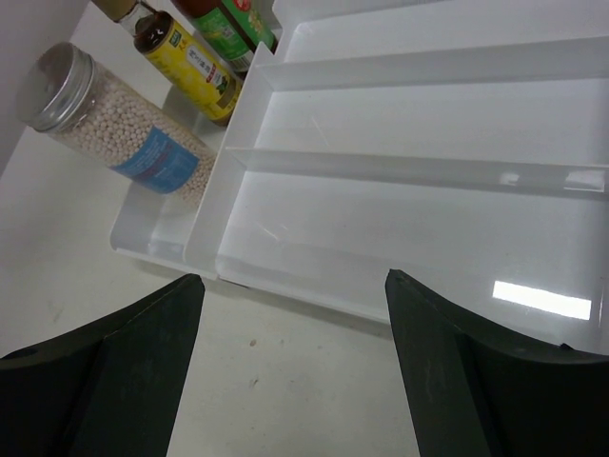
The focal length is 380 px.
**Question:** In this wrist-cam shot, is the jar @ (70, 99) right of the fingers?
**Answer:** No

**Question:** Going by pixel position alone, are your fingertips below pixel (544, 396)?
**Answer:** No

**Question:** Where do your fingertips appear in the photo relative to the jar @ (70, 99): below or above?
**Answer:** Below

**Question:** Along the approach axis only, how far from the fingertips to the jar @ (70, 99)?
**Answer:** Around 12.1 centimetres

